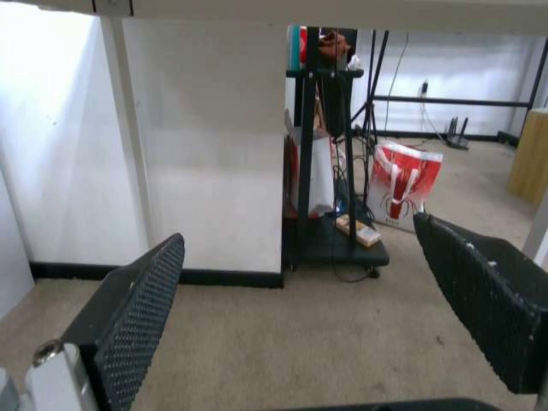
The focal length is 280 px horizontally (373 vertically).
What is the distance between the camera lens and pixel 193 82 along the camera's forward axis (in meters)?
0.785

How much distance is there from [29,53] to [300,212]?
0.892 metres

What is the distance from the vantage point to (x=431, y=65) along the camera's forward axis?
2681mm

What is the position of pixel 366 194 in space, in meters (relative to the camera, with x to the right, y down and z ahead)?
(0.483, -0.065, 1.458)

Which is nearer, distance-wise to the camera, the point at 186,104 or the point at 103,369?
the point at 103,369

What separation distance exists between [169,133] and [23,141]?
45.8cm

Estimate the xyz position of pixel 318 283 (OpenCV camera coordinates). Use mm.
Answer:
(162, 202, 1025)

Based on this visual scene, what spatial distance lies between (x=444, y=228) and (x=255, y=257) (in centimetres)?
88.5

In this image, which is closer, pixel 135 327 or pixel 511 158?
pixel 135 327

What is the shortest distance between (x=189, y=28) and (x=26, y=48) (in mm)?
464

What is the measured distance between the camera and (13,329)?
822 millimetres

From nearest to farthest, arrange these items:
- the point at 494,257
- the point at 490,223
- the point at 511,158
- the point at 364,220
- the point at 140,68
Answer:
the point at 494,257, the point at 140,68, the point at 364,220, the point at 490,223, the point at 511,158

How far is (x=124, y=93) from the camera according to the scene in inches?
27.29

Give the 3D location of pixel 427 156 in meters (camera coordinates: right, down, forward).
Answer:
(0.695, -0.184, 1.251)

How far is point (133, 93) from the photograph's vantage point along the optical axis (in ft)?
2.609

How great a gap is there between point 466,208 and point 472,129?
1.702 meters

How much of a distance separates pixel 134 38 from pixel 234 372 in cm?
72.9

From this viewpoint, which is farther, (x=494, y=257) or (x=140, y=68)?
(x=140, y=68)

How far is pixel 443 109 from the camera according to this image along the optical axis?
2.797 meters

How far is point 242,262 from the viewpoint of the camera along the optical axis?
972mm

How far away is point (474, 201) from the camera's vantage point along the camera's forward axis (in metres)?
1.685

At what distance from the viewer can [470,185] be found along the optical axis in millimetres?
1887

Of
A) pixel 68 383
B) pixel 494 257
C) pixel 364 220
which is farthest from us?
pixel 364 220
